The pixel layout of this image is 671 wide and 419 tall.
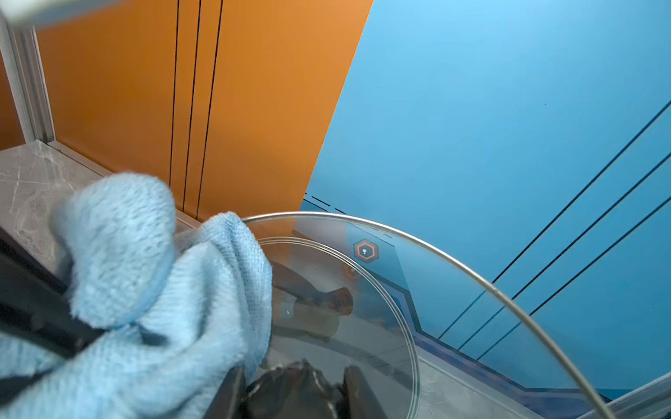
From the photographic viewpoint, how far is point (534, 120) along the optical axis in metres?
0.38

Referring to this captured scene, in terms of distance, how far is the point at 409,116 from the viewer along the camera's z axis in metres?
0.41

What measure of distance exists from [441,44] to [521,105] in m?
0.12

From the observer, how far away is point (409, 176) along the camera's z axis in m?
0.45

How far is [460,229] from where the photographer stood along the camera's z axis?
0.46 meters

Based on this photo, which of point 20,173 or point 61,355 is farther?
point 20,173

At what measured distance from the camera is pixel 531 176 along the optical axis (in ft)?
1.34

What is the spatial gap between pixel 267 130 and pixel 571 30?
0.38 m

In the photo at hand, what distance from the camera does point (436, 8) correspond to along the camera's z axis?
14.00 inches

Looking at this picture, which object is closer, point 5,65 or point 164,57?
point 164,57

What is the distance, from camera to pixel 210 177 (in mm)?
534

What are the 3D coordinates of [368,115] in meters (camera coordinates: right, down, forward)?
(0.043, -0.122, 0.421)

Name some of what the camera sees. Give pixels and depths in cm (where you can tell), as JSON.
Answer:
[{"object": "clear glass pot lid", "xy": [473, 323]}, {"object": "bunched cloth", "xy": [158, 323], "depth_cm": 8.4}]

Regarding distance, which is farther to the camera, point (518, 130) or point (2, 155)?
point (2, 155)

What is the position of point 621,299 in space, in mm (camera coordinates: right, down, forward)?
(381, 115, 450)

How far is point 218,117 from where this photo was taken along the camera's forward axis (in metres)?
0.48

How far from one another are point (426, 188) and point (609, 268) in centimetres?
24.9

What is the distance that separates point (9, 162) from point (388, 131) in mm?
698
